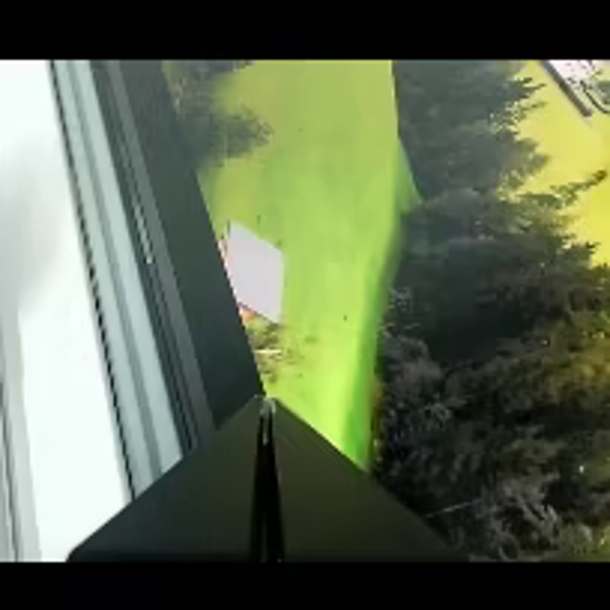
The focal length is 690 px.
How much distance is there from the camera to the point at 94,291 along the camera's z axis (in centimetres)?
56.6

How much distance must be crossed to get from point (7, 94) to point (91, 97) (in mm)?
105

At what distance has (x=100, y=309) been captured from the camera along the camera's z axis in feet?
1.822

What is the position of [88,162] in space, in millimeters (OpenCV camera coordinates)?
(-207, -136, 652)

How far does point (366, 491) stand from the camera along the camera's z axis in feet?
0.396

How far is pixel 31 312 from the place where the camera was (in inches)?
22.15

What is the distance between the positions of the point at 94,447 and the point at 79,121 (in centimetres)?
36.1

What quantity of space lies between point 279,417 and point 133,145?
557 millimetres

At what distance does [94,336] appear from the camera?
1.767 ft

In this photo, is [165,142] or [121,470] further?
[165,142]

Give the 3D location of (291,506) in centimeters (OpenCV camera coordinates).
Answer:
(-0.3, 3.9, 13.0)

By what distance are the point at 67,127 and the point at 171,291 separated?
25.3cm

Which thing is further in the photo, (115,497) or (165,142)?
(165,142)

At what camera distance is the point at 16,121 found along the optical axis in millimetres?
705

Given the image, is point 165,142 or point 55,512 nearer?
point 55,512

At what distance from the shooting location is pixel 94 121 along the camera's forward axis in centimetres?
68.2

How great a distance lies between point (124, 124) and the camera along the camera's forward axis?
675 mm

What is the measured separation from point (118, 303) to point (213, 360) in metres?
0.097

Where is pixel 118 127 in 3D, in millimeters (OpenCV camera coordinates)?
(-184, -175, 674)

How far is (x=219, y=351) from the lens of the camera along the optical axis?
0.533 metres

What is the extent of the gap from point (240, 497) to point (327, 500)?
0.015m
